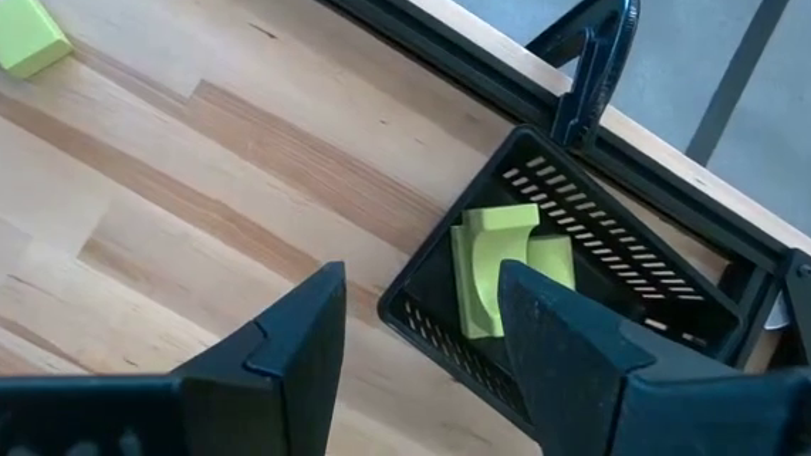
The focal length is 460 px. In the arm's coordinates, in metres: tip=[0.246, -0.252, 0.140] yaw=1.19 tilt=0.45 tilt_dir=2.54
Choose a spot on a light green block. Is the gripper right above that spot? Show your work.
Light green block: pixel (13, 23)
Going straight down, the gripper lands at: (374, 257)
Gap right in the image ≈ -0.180 m
Gap up in the image ≈ 0.113 m
Image right, in the arm's axes = (cos(yaw), sin(yaw)) = (cos(1.19), sin(1.19)) = (0.372, 0.928)
Image up, in the arm's axes = (-sin(yaw), cos(yaw)) = (-0.928, 0.372)
Move = gap right * image right + gap up * image up = -0.180 * (0.372, 0.928) + 0.113 * (-0.928, 0.372) = (-0.172, -0.125) m
Target = tip + move = (0.246, -0.252) + (-0.172, -0.125) = (0.074, -0.377) m
Length of the move = sqrt((-0.172)^2 + (-0.125)^2) = 0.213 m
Lined up (within 0.02 m)? 0.213 >= 0.02, so no
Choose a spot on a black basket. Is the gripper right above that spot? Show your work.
Black basket: pixel (635, 276)
Going straight down, the gripper lands at: (374, 257)
Gap right in the image ≈ 0.147 m
Gap up in the image ≈ -0.010 m
Image right, in the arm's axes = (cos(yaw), sin(yaw)) = (cos(1.19), sin(1.19)) = (0.372, 0.928)
Image up, in the arm's axes = (-sin(yaw), cos(yaw)) = (-0.928, 0.372)
Move = gap right * image right + gap up * image up = 0.147 * (0.372, 0.928) + (-0.010) * (-0.928, 0.372) = (0.064, 0.133) m
Target = tip + move = (0.246, -0.252) + (0.064, 0.133) = (0.310, -0.119) m
Length of the move = sqrt(0.064^2 + 0.133^2) = 0.148 m
Lined up (within 0.02 m)? 0.148 >= 0.02, so no
